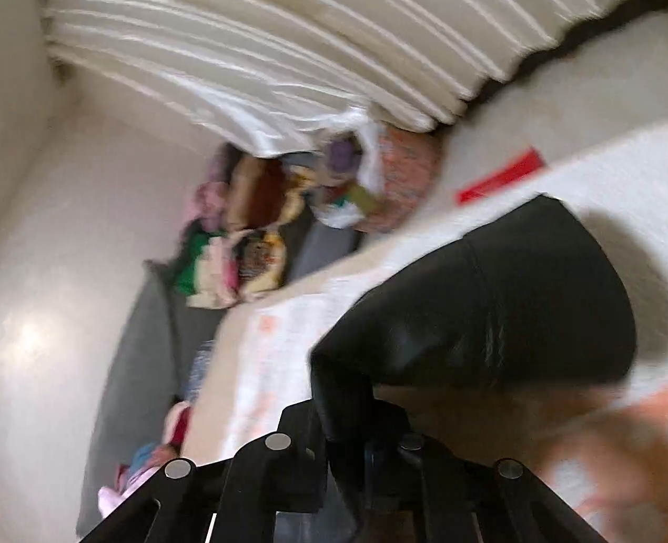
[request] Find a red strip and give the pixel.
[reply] (500, 175)
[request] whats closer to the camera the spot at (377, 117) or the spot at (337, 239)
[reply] spot at (377, 117)
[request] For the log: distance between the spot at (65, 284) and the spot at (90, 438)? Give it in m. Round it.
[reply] 1.1
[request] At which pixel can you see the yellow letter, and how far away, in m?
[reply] Yellow letter not visible.
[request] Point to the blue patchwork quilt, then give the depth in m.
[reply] Not in this picture.
